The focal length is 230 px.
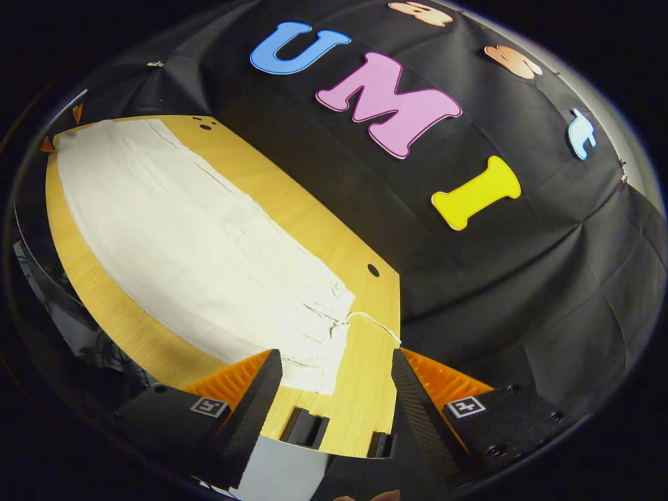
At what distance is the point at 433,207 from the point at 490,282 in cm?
47.5

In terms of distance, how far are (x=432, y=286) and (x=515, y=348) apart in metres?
0.483

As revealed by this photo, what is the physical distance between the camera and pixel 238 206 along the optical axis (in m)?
0.445

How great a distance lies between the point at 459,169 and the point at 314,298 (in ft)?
2.020

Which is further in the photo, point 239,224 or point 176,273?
point 239,224

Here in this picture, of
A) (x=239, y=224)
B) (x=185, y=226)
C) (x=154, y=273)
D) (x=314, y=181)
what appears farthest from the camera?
(x=314, y=181)

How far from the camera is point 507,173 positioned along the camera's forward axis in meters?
0.531

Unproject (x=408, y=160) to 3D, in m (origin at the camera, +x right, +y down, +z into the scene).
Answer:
(0.232, -0.321, 0.616)

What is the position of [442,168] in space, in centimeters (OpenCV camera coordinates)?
(34.0, -29.6, 60.1)

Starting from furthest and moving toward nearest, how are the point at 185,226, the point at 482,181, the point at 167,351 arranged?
the point at 482,181 > the point at 185,226 > the point at 167,351

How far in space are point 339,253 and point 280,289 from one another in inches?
11.63

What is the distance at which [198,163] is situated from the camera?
444 mm

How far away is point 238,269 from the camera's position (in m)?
0.335

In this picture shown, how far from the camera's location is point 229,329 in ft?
0.843

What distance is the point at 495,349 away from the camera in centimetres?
62.1

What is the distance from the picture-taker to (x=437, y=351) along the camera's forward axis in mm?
751

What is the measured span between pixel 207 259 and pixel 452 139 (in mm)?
726

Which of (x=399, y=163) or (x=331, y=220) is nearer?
(x=399, y=163)

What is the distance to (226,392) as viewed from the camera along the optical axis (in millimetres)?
78

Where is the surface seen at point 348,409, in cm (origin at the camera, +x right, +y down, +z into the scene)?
(2.2, 29.3, 27.5)

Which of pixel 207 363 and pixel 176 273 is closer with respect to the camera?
pixel 207 363

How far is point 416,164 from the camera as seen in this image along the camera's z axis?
61.8 centimetres

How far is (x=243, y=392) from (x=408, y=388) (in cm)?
8.4
